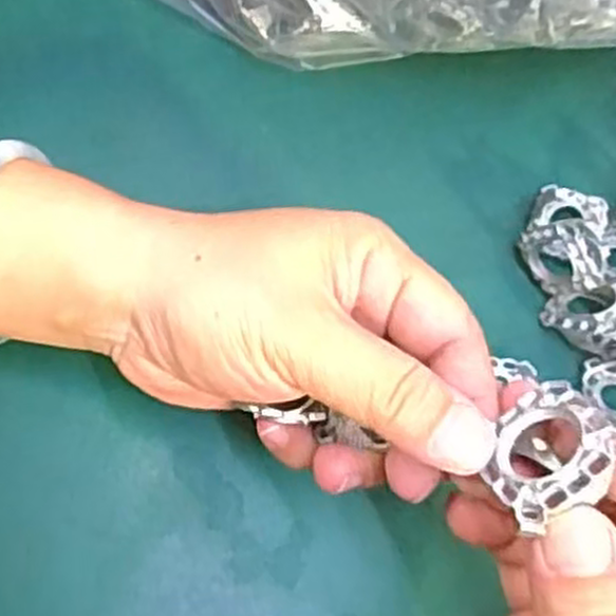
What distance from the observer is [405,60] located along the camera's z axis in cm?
35.3

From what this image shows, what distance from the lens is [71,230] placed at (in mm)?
228

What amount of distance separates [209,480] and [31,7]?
0.690 feet

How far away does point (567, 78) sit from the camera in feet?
1.206

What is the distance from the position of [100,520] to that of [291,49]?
0.638ft

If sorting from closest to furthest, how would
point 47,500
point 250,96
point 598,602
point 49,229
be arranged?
point 598,602
point 49,229
point 47,500
point 250,96

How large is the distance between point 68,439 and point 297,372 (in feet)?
0.341

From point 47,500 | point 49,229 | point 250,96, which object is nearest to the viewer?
point 49,229

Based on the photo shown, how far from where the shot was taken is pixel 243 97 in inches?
13.05

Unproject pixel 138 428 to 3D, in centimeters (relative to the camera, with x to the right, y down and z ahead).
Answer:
(-5.9, 4.1, 28.3)

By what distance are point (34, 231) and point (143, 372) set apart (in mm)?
53

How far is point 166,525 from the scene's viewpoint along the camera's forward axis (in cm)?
27.7

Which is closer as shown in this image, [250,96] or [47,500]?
[47,500]

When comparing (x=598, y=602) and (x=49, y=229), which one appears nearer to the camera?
(x=598, y=602)

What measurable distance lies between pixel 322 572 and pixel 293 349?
0.102 metres

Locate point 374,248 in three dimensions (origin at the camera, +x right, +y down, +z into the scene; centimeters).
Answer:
(1.8, -1.8, 23.7)

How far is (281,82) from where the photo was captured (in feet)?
1.108

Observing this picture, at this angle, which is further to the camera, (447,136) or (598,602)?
(447,136)

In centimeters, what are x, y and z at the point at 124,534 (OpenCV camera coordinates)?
(-6.1, 7.2, 27.3)

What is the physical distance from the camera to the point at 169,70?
1.074 feet

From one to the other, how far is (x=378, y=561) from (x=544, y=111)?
0.644 feet

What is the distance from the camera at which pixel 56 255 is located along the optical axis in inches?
8.90

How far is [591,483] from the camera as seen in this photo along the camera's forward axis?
0.207m
